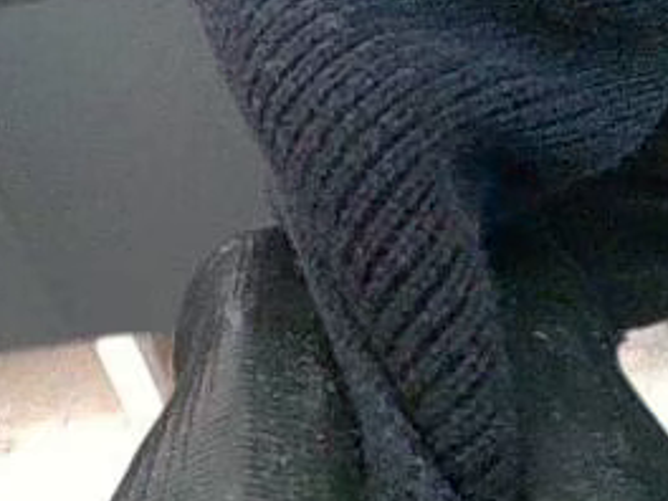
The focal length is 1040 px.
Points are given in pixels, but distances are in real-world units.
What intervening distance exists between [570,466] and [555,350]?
0.010 metres

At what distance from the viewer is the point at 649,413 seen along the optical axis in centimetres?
6.7

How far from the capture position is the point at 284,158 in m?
0.063

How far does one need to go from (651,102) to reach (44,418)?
41.54 inches

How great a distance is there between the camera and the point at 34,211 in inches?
28.73

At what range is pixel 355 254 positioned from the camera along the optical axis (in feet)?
0.199

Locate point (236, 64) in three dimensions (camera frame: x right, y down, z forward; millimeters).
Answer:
(-6, -12, 66)

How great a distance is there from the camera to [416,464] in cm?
5.9

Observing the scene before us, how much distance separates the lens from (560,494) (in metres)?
0.059

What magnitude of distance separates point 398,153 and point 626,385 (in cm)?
2.3

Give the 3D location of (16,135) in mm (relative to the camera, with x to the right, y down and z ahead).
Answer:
(-212, -77, 678)

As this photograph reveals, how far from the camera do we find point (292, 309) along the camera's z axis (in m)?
0.068

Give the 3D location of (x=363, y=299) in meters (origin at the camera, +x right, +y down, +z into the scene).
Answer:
(0.002, 0.003, 0.061)

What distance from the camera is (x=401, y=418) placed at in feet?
0.198

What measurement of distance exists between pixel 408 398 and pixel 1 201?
27.84 inches

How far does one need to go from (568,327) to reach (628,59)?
0.019 metres

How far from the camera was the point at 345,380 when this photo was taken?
63 millimetres
